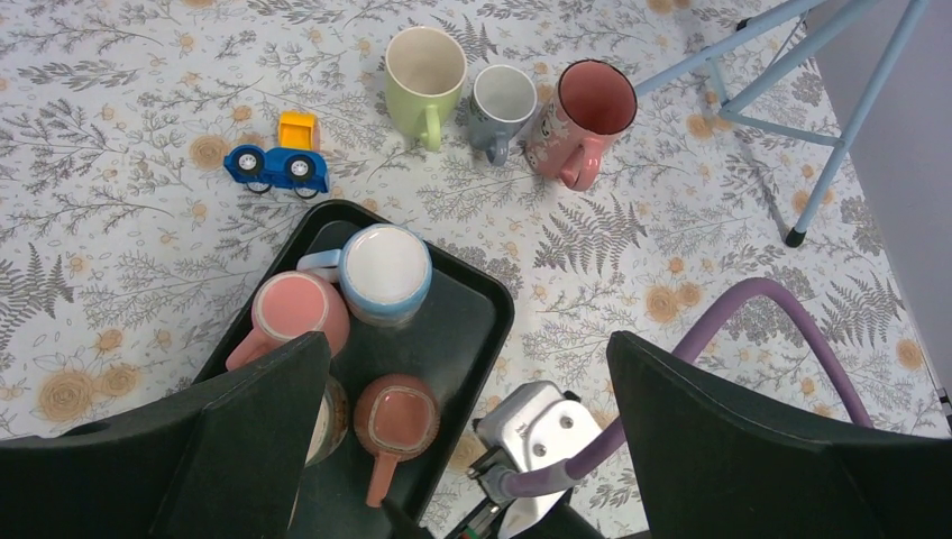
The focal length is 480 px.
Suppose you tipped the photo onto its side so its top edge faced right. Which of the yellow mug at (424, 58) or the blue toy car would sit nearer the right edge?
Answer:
The yellow mug.
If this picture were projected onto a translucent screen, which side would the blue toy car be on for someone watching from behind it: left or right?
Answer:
Right.
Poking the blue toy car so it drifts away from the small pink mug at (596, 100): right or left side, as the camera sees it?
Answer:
Right.
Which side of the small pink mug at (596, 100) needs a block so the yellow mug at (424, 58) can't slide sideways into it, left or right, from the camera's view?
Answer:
Left.
